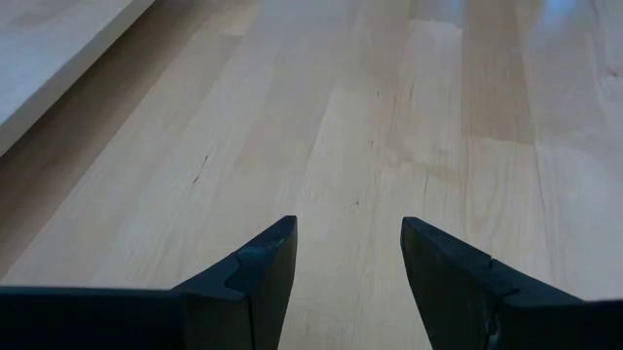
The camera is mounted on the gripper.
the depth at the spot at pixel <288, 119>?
about 21.2 centimetres
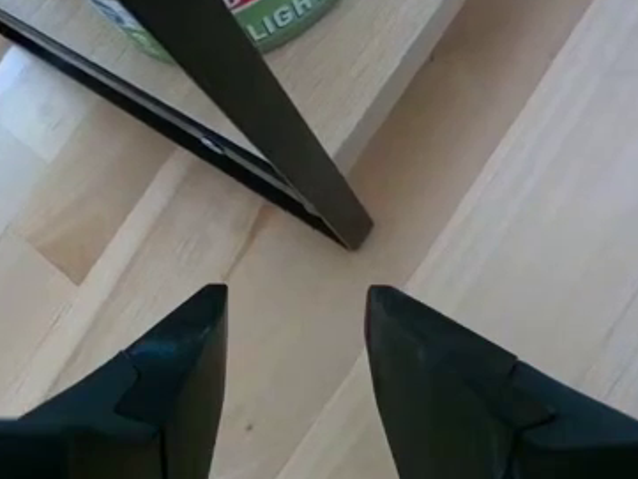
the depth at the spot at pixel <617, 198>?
about 14.9 centimetres
